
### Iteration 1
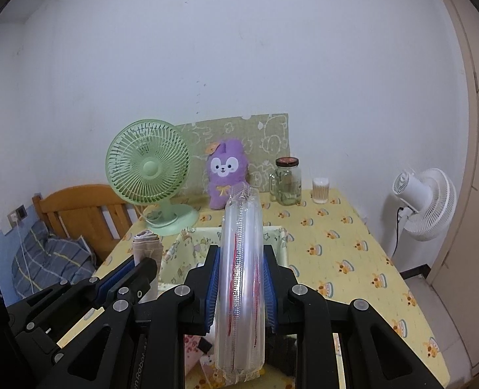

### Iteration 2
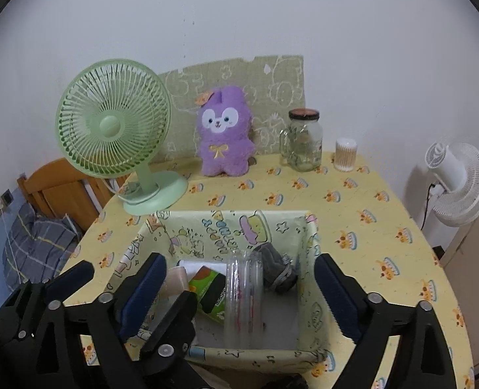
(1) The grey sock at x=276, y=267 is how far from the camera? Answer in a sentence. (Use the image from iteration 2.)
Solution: The camera sees the grey sock at x=276, y=267 at a depth of 0.206 metres.
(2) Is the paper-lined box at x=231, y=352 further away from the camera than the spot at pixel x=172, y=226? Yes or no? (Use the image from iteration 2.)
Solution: No.

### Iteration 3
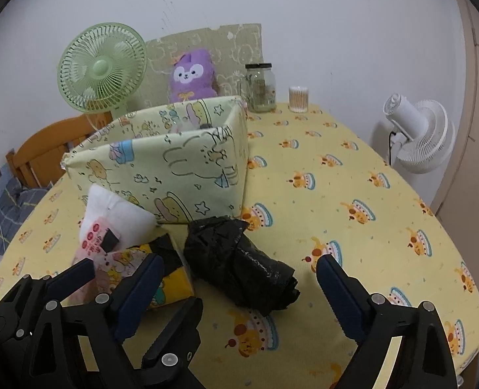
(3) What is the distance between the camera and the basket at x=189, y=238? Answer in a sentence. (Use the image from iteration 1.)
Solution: The z-distance from the camera to the basket at x=189, y=238 is 0.382 metres.

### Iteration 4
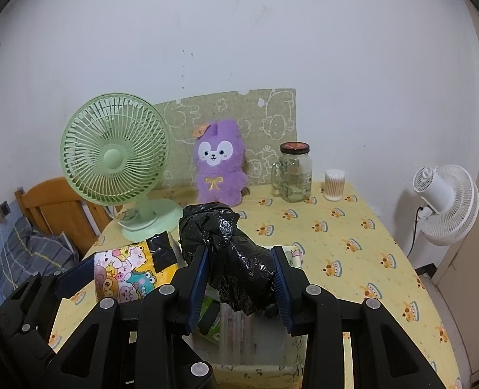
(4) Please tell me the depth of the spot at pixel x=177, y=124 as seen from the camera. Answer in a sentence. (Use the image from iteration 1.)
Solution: The camera depth at the spot at pixel x=177, y=124 is 0.655 metres.
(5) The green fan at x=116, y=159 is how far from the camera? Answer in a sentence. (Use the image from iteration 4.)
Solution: Along the camera's viewing axis, the green fan at x=116, y=159 is 0.292 metres out.
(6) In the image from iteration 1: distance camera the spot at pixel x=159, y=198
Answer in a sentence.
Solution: The distance from the camera to the spot at pixel x=159, y=198 is 0.491 metres.
